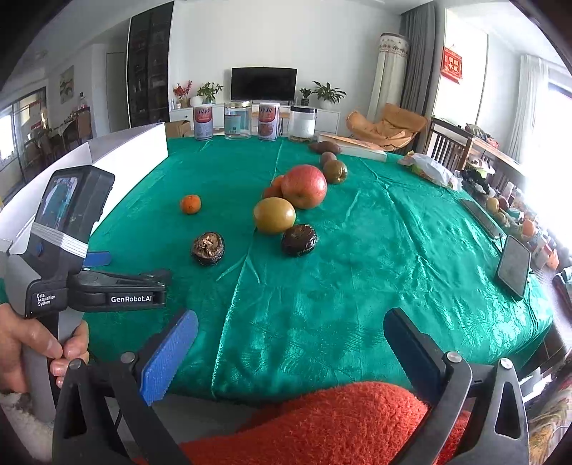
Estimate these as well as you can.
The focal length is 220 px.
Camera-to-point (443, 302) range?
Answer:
21.2 centimetres
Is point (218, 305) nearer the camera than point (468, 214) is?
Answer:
yes
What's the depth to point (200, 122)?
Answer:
56.1 centimetres
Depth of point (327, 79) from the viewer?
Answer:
226.2 centimetres
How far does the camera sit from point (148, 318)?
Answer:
17.1 centimetres
